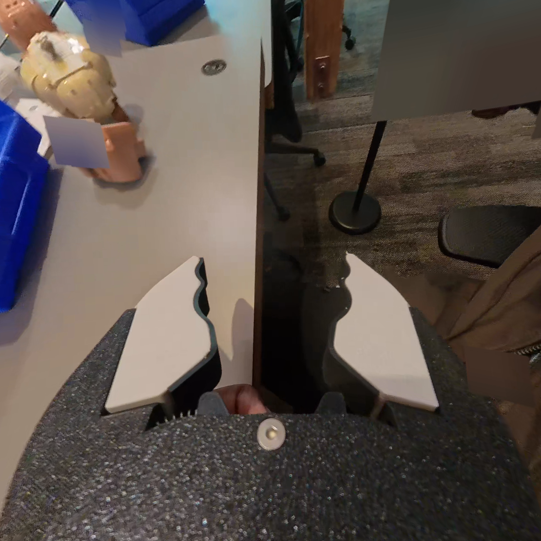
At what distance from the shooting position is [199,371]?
68mm

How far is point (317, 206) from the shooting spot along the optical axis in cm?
120.4

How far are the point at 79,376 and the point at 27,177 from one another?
287 millimetres

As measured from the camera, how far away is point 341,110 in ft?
4.685

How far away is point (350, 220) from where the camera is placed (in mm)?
1107

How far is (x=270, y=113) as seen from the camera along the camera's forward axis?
2.552 feet

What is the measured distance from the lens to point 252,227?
8.54 inches

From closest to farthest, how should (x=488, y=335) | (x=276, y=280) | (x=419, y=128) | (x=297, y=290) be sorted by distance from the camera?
1. (x=488, y=335)
2. (x=297, y=290)
3. (x=276, y=280)
4. (x=419, y=128)

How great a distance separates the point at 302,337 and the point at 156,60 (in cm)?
46.3

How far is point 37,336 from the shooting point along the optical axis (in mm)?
206

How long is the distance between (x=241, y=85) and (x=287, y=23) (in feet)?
2.881

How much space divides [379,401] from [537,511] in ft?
0.098

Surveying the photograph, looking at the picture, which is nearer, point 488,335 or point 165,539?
point 165,539

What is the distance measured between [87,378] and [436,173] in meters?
1.511

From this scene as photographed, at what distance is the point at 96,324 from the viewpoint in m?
0.203

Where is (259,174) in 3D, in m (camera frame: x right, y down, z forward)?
(-0.011, -0.098, 0.246)

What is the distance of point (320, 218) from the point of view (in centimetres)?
117.6

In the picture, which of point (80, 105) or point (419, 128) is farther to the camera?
point (419, 128)

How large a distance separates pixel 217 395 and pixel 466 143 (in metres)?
1.701

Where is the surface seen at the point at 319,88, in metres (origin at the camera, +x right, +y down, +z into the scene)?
(0.303, -1.100, 1.443)

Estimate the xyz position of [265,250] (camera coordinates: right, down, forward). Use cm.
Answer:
(-2.0, -9.6, 114.5)

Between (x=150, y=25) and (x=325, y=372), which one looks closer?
(x=325, y=372)

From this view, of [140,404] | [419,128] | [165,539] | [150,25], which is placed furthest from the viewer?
[419,128]
